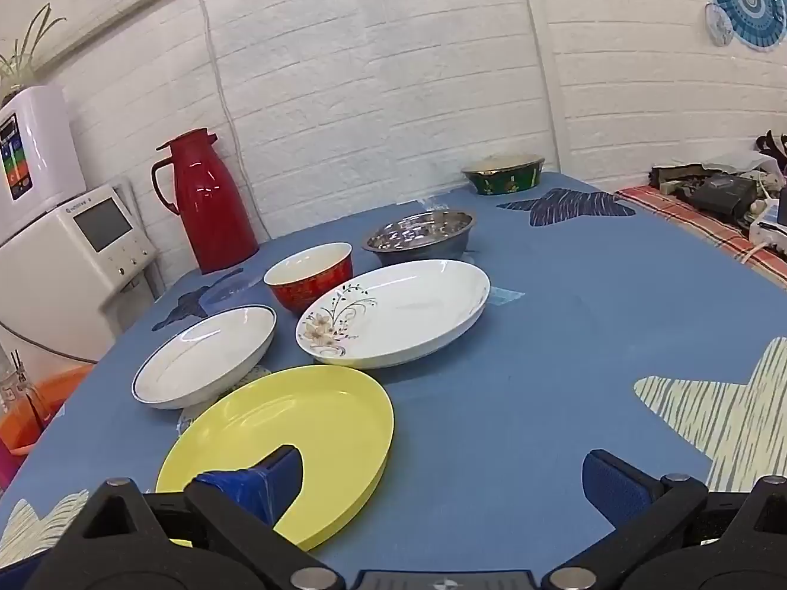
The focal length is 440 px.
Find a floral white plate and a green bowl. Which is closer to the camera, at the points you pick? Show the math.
Floral white plate: pixel (393, 316), depth ≈ 42.5 cm
Green bowl: pixel (498, 173), depth ≈ 75.2 cm
Depths: 42.5 < 75.2
Closer: floral white plate
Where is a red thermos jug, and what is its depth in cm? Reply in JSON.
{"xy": [211, 211], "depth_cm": 74.9}
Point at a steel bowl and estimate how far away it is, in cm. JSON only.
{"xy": [399, 235], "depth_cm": 55.4}
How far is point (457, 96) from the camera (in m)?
0.813
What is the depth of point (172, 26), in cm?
62.2
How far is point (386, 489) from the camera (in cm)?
24.6
